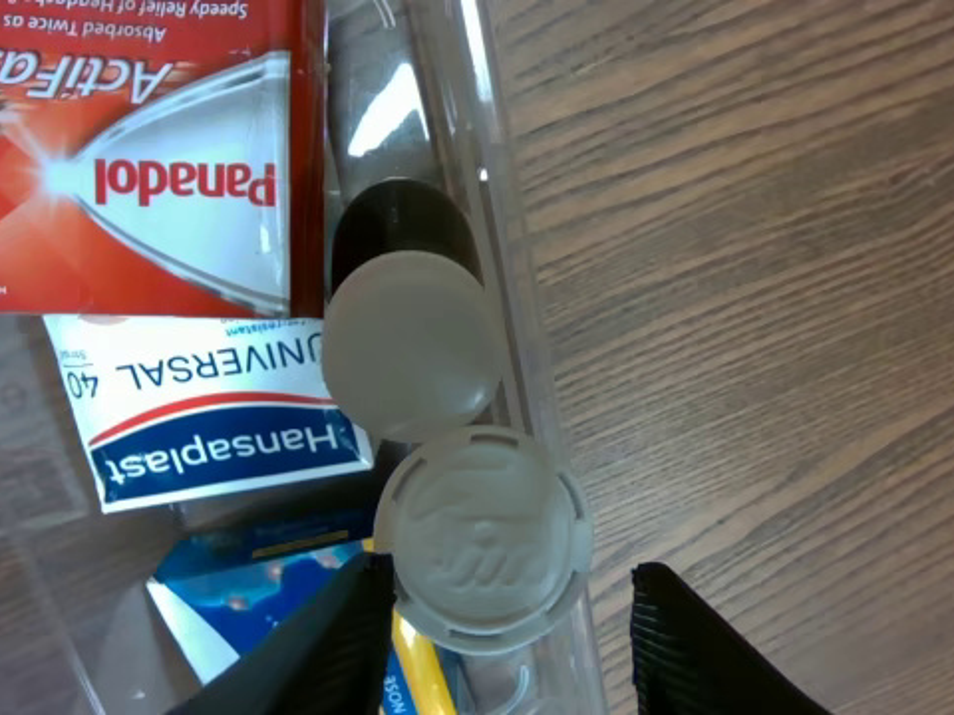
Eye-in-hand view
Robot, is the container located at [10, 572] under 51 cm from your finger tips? yep
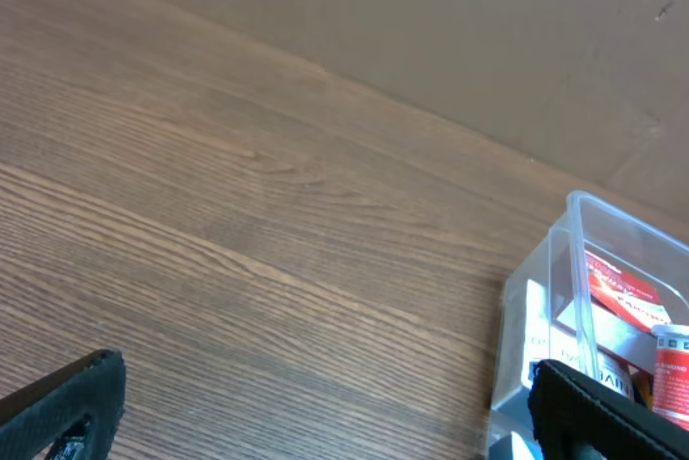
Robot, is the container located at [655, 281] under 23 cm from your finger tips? nope
